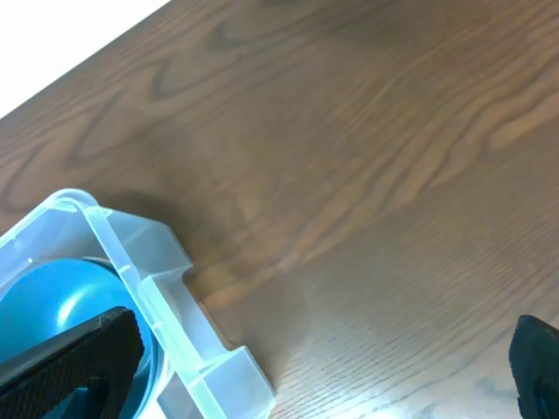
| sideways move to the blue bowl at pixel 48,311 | 277 mm left |
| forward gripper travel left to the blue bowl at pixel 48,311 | 235 mm |
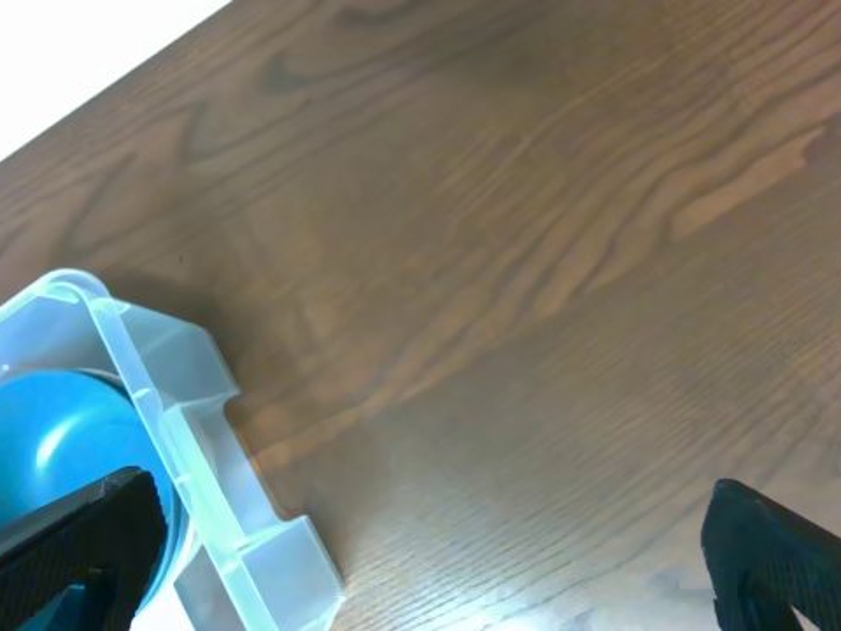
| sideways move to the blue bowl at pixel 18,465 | 278 mm left |
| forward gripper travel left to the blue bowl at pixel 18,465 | 232 mm |
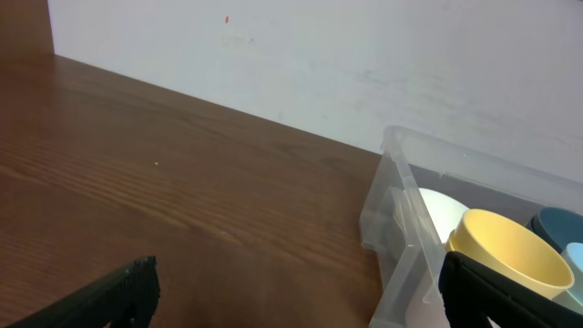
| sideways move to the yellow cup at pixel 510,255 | 169 mm right |
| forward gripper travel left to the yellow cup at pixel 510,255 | 102 mm |
